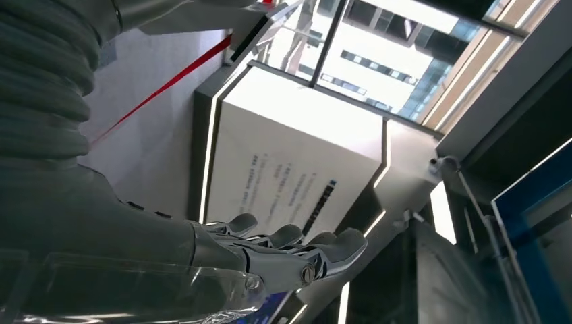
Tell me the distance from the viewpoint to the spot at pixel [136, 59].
It's 2.15 m away.
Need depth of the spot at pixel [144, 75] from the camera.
2.33 m, roughly.
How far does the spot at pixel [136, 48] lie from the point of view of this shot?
Approximately 2.10 m.
